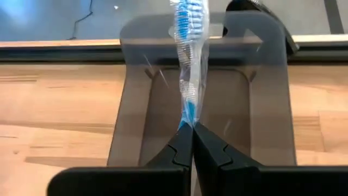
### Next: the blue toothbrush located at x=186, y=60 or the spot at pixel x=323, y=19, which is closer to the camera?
The blue toothbrush located at x=186, y=60

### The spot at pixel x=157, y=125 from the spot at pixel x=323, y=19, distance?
Approx. 159.7 cm

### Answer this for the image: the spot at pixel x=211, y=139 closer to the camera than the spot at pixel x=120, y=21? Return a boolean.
True

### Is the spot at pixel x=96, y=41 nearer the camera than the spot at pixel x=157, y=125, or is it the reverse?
The spot at pixel x=157, y=125

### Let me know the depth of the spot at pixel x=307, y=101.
Approx. 19.2 cm

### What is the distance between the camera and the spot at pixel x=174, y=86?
Approx. 22.1 cm

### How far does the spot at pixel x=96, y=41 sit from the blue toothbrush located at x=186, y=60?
Approx. 20.2 cm

